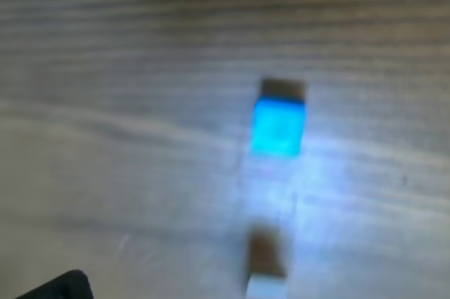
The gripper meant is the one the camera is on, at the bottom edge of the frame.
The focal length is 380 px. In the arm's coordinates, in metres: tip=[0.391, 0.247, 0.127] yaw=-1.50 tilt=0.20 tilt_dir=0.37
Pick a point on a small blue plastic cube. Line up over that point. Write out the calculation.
Small blue plastic cube: pixel (278, 112)
Going straight down, the gripper lands at: (289, 156)
Gap right in the image ≈ -0.006 m
Gap up in the image ≈ 0.029 m
Image right, in the arm's axes = (cos(yaw), sin(yaw)) = (cos(-1.50), sin(-1.50)) = (0.071, -0.997)
Image up, in the arm's axes = (-sin(yaw), cos(yaw)) = (0.997, 0.071)
Move = gap right × image right + gap up × image up = -0.006 × (0.071, -0.997) + 0.029 × (0.997, 0.071) = (0.028, 0.008) m
Goal = tip + move = (0.391, 0.247) + (0.028, 0.008) = (0.419, 0.255) m
Length of the move = √(0.028² + 0.008²) = 0.029 m
Lined up before moving (within 0.02 m)? 0.029 ≥ 0.02, so no
